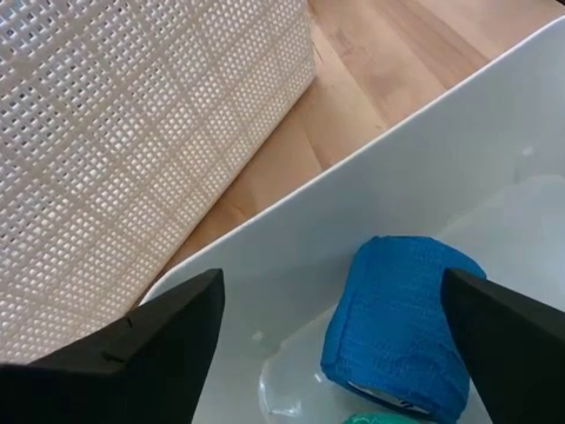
estimated 3D distance, the spot at pixel (547,46) to the spot at pixel (214,108) (inches): 5.7
estimated 3D distance, the spot at pixel (113,193) to the spot at pixel (212,290) (inches): 3.7
estimated 3D distance, the spot at pixel (292,242) to the spot at pixel (140,336) (inches): 2.9
depth margin the spot at pixel (547,46) over the spot at pixel (140,336) (inches): 2.5
proximity winner the spot at pixel (163,86) vs the spot at pixel (292,242): spot at pixel (292,242)
